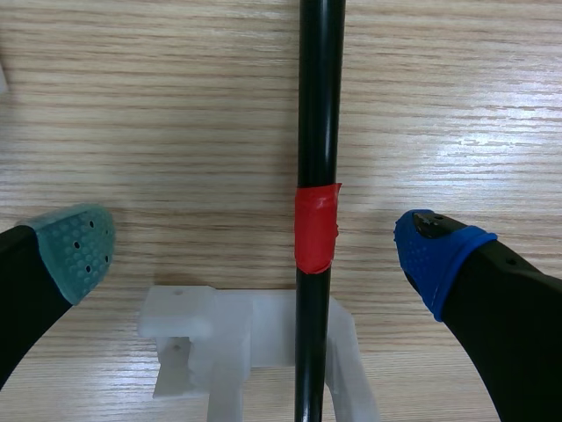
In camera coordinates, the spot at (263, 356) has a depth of 13.4 cm.
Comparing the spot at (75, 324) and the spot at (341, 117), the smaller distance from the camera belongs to the spot at (341, 117).
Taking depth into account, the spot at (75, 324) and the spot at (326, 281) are 11.8 cm apart.
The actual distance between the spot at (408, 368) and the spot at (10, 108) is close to 20.9 cm.
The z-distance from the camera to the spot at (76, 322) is 15.1 cm.
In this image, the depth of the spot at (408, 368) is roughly 18.5 cm.
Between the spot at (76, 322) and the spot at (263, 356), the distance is 8.6 cm.
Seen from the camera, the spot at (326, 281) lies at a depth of 11.1 cm.
